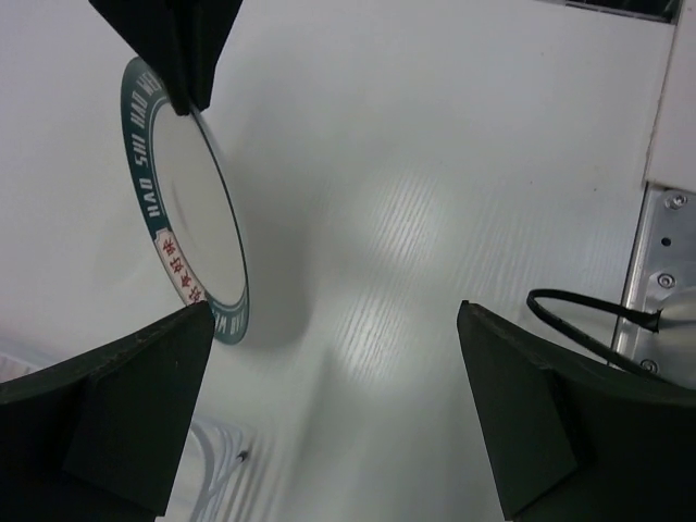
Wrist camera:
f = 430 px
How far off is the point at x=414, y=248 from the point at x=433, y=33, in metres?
0.195 m
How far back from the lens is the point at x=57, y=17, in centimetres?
42.3 cm
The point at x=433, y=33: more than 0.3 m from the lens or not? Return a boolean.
true
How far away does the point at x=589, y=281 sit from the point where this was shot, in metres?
0.297 m
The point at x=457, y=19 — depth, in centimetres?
36.7 cm
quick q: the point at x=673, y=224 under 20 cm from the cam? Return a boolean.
false
